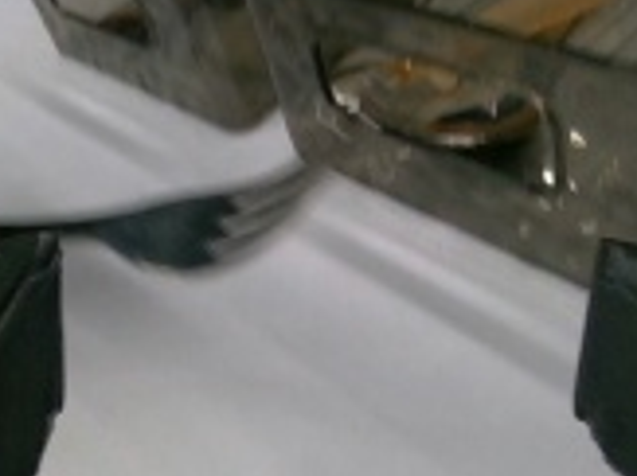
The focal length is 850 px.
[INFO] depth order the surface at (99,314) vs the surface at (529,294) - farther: surface at (99,314)
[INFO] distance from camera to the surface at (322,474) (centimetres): 21
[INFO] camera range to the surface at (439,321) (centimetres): 24
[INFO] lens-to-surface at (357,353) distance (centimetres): 24
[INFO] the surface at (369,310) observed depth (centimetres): 25
